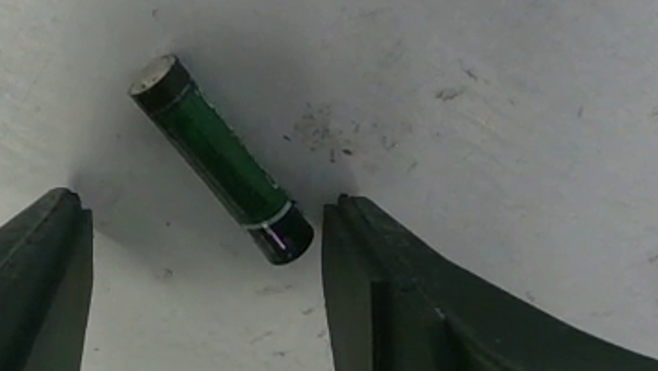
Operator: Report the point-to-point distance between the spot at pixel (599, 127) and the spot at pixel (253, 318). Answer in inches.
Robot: 3.0
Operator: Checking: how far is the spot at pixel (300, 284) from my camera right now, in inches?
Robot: 6.4
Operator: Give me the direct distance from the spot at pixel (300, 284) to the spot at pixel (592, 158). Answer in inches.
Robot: 2.3
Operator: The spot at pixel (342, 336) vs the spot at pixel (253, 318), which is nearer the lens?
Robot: spot at pixel (342, 336)
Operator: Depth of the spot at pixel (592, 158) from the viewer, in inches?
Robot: 5.8
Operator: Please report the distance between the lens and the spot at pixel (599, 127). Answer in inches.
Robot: 5.7
